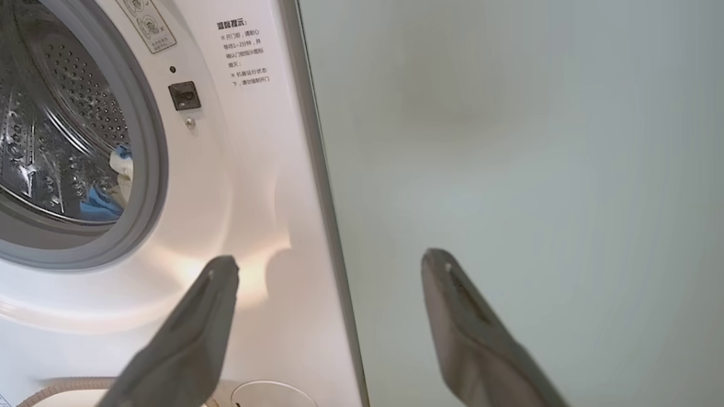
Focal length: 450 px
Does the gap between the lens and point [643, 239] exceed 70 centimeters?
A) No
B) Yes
A
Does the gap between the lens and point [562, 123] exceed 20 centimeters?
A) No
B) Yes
B
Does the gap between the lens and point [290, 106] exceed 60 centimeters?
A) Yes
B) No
B
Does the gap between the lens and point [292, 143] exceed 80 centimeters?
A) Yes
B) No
B
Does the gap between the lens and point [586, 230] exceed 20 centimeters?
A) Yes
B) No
A
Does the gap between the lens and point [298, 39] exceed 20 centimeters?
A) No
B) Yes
B
